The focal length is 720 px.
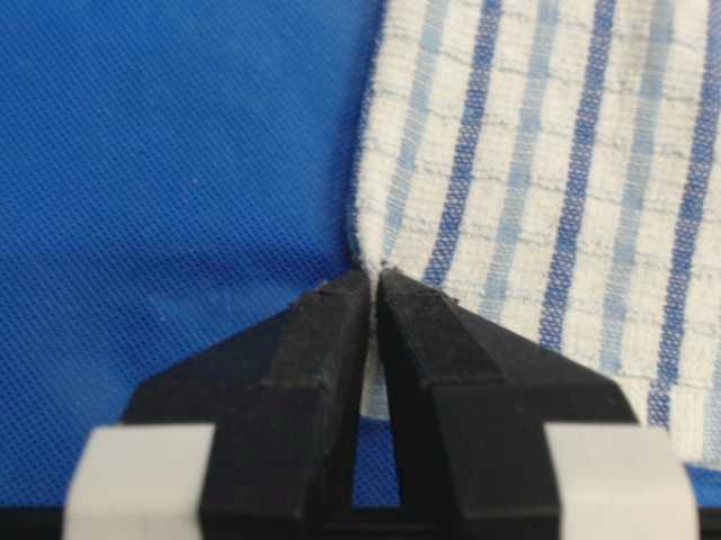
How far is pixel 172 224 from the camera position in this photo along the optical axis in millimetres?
153

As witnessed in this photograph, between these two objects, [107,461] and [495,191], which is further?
[495,191]

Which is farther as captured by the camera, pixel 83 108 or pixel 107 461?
pixel 83 108

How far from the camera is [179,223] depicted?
153 millimetres

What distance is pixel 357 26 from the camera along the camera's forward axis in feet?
0.550

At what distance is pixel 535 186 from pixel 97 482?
0.131 m

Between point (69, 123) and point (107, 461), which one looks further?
point (69, 123)

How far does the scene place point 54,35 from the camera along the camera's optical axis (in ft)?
0.504

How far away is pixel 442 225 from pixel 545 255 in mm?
26

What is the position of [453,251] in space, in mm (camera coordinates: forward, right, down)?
(169, 25, -3)

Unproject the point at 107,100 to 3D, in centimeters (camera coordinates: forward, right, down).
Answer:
(15.4, -5.2, -3.5)

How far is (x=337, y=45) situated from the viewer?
0.523 feet

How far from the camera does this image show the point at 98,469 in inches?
2.70

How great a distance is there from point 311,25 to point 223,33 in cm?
1.9

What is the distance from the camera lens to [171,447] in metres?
0.071

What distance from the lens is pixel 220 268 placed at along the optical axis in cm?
15.3
